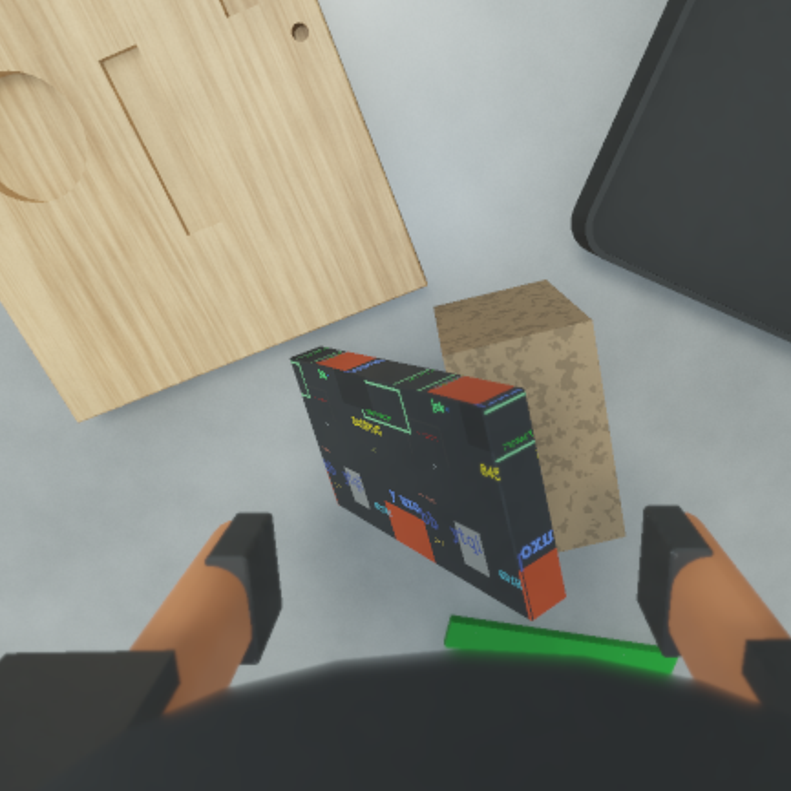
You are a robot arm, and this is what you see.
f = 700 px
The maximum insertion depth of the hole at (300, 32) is 0.007 m.
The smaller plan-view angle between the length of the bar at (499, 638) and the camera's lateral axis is 11°.
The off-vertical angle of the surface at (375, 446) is 32°.
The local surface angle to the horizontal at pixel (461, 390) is 90°.
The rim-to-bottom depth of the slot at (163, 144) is 0.003 m.
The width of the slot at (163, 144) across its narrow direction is 0.012 m.
